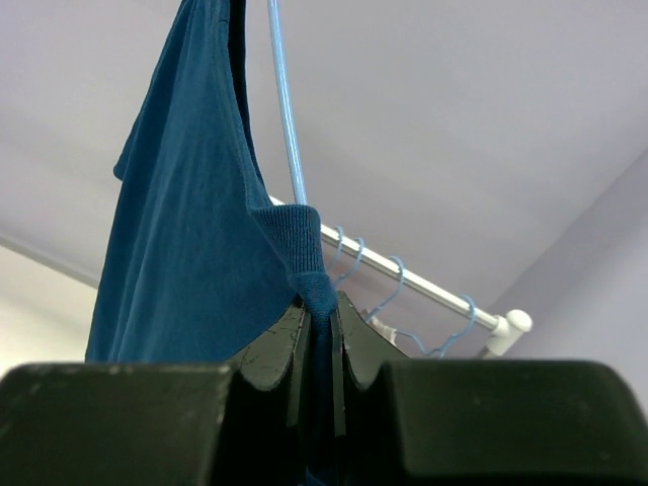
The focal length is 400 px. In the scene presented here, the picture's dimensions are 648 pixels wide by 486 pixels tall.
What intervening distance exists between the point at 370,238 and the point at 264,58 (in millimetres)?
336

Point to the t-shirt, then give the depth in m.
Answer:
[192, 223], 0.208 m

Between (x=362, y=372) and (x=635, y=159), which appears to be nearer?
(x=362, y=372)

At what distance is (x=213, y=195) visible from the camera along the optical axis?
198 millimetres

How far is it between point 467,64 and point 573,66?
0.462 ft

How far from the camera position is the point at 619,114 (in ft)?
1.828

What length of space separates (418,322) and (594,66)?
470mm

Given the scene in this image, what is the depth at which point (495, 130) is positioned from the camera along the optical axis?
1.930 ft

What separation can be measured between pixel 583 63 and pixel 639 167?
17.6cm

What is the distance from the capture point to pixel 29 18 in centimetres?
59.6

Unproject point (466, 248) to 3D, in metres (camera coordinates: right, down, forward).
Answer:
(0.252, 0.012, 0.690)

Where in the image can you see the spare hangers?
(398,266)

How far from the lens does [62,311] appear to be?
75.7cm

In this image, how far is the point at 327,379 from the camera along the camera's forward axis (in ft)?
0.368

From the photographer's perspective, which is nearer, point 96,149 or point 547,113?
point 547,113

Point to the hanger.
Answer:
(287, 110)

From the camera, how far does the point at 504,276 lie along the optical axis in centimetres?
70.8

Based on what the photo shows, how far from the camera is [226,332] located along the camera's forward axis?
0.180 m

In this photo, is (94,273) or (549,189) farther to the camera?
(94,273)

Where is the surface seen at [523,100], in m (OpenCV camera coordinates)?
(0.290, -0.201, 0.564)
